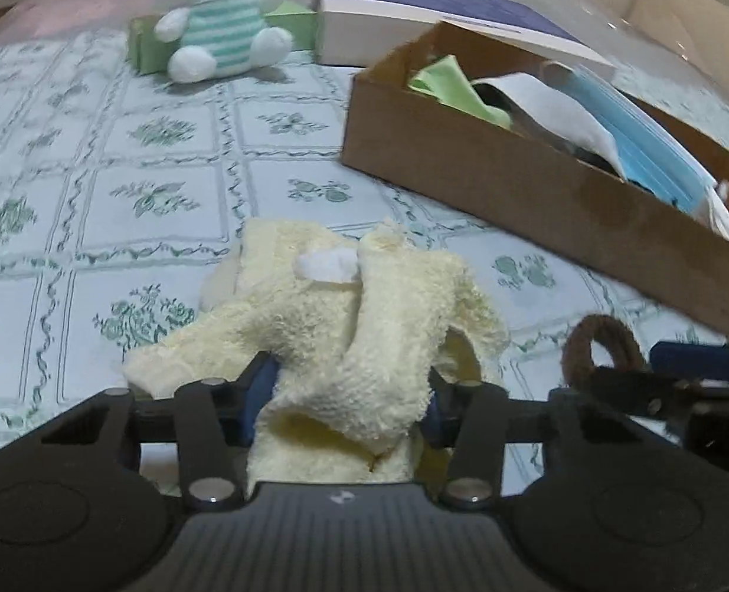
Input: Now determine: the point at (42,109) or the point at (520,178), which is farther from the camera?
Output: The point at (42,109)
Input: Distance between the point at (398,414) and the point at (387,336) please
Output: 2.0cm
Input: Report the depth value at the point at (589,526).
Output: 5.1cm
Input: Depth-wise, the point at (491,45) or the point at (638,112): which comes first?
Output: The point at (638,112)
